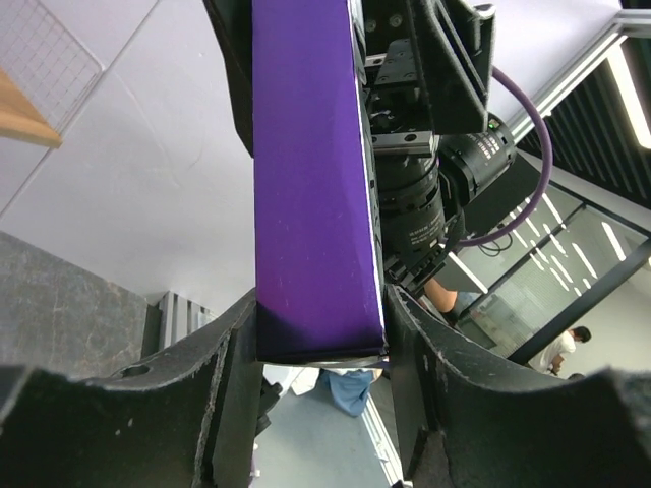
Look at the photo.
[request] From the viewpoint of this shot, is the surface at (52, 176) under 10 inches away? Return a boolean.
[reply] False
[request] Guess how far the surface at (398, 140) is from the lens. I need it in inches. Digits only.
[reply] 7.8
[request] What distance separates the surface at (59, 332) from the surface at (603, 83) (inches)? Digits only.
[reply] 132.8
